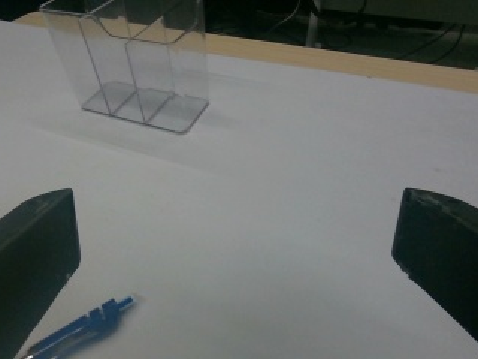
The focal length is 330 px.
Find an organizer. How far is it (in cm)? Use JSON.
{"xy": [129, 42], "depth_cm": 24.9}
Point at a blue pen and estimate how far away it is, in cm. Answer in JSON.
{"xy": [96, 325], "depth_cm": 18.5}
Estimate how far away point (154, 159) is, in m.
0.281
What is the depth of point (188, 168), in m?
0.271
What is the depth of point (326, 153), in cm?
27.2
